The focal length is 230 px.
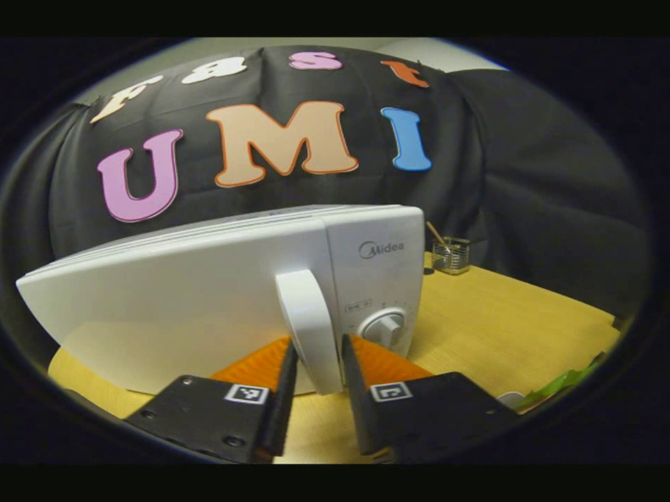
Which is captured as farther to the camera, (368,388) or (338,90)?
(338,90)

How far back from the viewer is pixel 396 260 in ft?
0.46

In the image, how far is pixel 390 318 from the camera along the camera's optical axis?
0.490 ft

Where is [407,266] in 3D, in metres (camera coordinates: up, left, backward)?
(-0.012, -0.049, -0.144)

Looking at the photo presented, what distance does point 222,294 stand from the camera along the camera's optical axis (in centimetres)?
11.0

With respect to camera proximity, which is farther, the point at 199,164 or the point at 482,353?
the point at 199,164

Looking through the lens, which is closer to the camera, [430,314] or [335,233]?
[335,233]

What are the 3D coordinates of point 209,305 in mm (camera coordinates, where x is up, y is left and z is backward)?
(-36, 71, -109)

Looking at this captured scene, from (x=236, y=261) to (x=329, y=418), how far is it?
193 millimetres

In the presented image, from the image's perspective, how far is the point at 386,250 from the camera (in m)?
0.13

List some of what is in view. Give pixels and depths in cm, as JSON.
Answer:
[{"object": "upright door handle", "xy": [305, 314], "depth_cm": 10.2}, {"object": "dial", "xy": [384, 326], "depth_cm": 14.5}, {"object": "white microwave", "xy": [204, 307], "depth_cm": 10.9}]

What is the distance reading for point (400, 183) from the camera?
567 mm

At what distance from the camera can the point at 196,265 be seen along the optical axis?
3.95 inches

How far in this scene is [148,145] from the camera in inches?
13.25

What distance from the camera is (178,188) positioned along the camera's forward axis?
15.87 inches

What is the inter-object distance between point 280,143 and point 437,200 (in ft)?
1.53

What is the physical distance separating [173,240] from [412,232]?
14.3cm

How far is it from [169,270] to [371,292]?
0.12 metres
